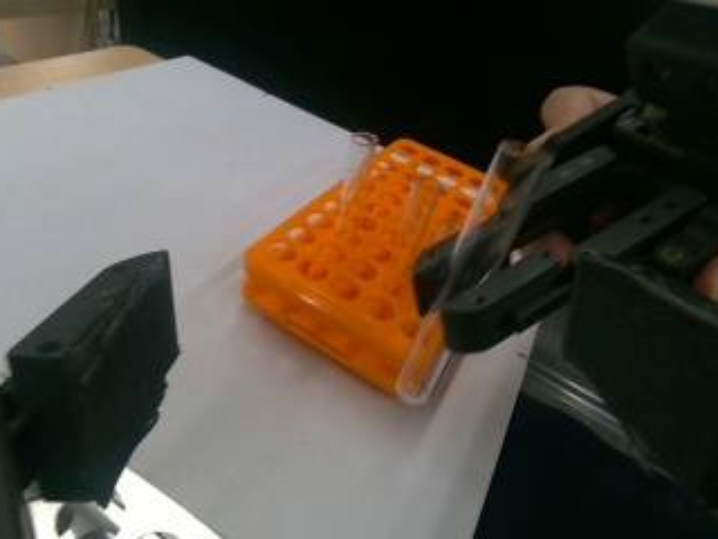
Of the white worktop near [70, 169] and the orange plastic tube rack near [351, 270], the camera is closer to the orange plastic tube rack.
Of the spot at [416, 117] and the spot at [106, 403], the camera is closer to the spot at [106, 403].
Of the spot at [665, 355] and the spot at [185, 311], the camera is closer to the spot at [665, 355].
Of the spot at [30, 241] and the spot at [140, 189], the camera is closer to the spot at [30, 241].
From the lens, the spot at [265, 72] is about 50.8 in away.
